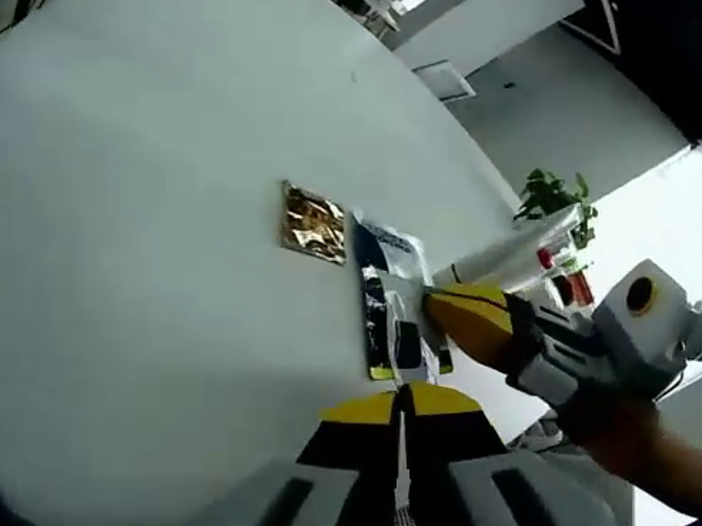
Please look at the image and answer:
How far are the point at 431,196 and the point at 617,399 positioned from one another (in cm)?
40.8

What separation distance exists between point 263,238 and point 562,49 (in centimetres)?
403.7

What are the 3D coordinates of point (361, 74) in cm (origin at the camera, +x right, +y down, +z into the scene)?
(1.0, -37.4, 51.9)

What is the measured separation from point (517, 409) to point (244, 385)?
1.330ft

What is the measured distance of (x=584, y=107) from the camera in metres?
2.019

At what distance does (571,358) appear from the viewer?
132 mm

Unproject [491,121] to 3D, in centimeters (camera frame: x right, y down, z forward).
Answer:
(150.7, -155.6, 278.6)

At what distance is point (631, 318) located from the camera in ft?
0.400

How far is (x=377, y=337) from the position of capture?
235mm

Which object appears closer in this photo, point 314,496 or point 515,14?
point 314,496

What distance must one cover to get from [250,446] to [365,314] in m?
0.140

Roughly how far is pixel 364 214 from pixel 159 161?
204mm

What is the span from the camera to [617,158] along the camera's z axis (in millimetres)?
1774

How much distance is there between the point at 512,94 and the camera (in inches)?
103.07

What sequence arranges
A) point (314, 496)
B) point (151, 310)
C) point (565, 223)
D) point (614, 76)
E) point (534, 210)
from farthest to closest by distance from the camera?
1. point (614, 76)
2. point (534, 210)
3. point (565, 223)
4. point (151, 310)
5. point (314, 496)

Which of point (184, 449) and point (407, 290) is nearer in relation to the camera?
point (184, 449)

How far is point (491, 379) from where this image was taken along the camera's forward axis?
0.348 meters

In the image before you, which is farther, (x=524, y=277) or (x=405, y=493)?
(x=524, y=277)

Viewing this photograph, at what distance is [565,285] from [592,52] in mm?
3029

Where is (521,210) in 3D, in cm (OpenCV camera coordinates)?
(61.9, -19.0, 96.3)

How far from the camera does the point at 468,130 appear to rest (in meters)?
2.997

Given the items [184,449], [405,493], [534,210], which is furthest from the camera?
[534,210]

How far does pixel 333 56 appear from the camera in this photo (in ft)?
1.505
